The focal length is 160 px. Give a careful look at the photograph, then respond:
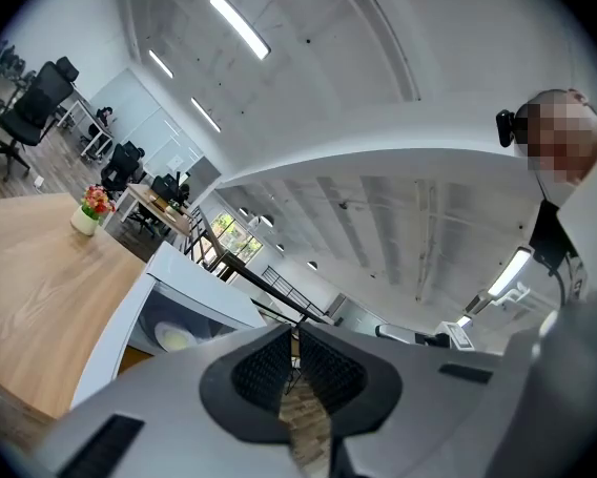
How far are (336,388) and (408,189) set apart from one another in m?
3.00

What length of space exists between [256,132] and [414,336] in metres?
4.61

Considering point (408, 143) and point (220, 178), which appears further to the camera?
point (220, 178)

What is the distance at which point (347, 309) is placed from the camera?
628.0 cm

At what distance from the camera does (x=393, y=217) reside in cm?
298.3

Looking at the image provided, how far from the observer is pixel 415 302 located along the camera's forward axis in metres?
4.59

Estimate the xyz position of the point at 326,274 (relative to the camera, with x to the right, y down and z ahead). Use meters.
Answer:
(1.183, 1.514, 6.583)

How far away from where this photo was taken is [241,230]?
6122 mm

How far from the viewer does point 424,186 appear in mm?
1942

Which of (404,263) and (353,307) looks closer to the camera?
(404,263)

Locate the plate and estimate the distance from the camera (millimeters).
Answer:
(175,337), 364 millimeters

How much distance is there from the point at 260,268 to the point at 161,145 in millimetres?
5422

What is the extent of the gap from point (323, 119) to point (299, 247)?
17.230 feet

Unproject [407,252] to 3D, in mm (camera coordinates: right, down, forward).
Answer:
(2588, 311, 3370)

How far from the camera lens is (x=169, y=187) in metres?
1.83

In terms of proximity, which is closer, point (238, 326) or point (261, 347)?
point (261, 347)

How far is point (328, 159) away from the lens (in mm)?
1245

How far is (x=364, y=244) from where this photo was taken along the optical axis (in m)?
4.43
